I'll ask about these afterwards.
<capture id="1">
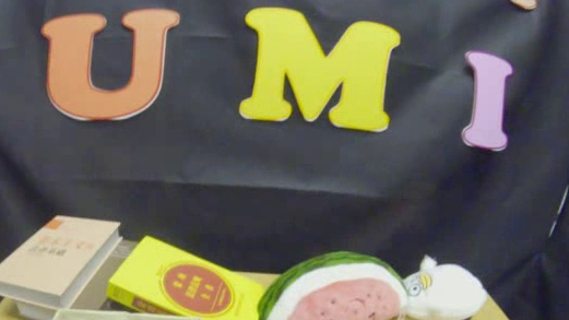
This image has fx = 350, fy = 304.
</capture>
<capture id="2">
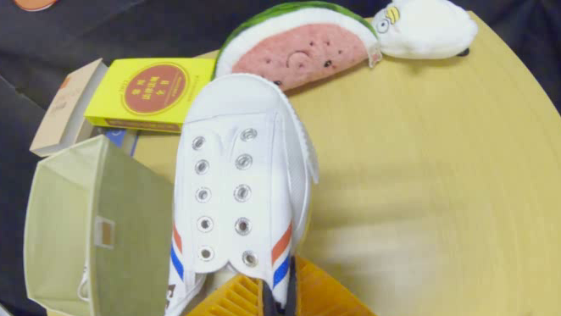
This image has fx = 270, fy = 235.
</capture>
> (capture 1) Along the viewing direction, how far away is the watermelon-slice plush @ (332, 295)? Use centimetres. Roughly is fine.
Approx. 55cm
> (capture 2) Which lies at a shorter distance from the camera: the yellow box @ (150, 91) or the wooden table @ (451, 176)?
The wooden table
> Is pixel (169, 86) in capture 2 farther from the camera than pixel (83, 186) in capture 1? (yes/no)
No
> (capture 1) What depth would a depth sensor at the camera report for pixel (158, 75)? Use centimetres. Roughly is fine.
Approx. 71cm
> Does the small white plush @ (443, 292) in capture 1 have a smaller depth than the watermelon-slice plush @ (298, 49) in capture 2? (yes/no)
No
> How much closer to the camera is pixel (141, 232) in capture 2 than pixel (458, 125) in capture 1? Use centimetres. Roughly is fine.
50cm
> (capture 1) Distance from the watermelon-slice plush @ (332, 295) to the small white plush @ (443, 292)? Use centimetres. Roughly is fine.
Approx. 25cm
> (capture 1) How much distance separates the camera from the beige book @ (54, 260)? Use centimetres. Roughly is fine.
Approx. 47cm
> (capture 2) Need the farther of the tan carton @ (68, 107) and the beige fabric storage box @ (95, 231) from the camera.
The tan carton
